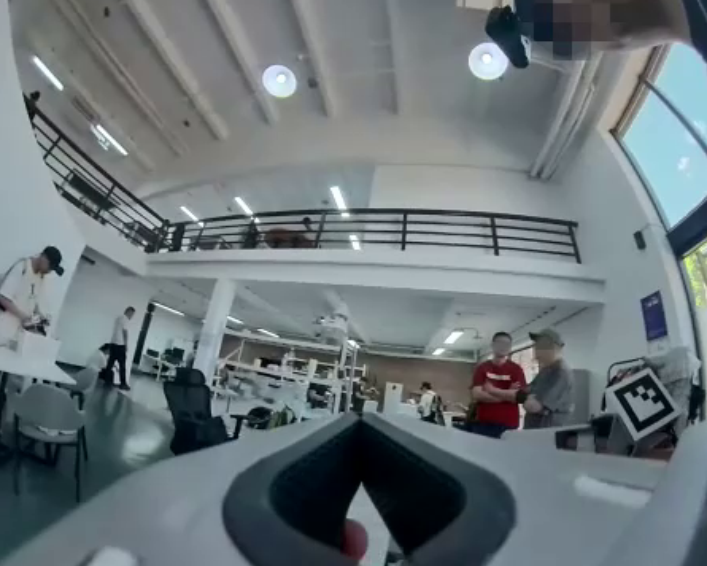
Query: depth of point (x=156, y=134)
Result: Looks like 4.7 m.
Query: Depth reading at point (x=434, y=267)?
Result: It's 2.7 m away.
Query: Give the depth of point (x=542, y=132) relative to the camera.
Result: Somewhere near 3.4 m.
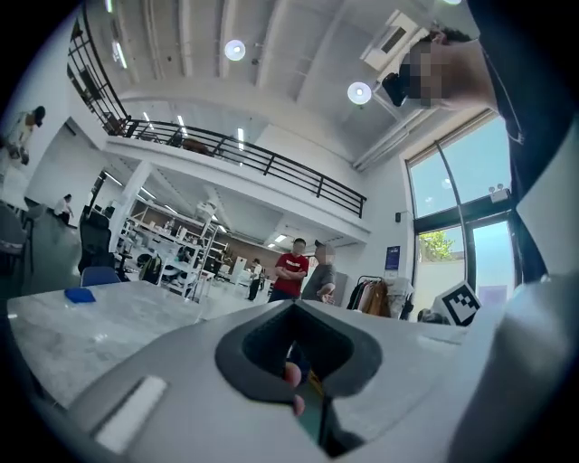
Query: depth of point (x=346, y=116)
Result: Looks like 3.1 m.
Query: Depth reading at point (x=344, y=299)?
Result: It's 2.9 m away.
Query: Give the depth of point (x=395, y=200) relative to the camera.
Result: Somewhere near 2.4 m.
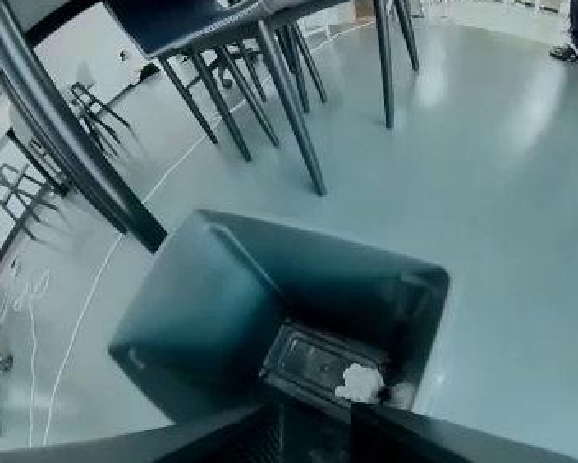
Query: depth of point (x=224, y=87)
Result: Looks like 1.5 m.
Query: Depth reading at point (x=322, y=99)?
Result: It's 1.0 m away.
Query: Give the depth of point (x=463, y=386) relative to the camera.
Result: Somewhere near 0.3 m.
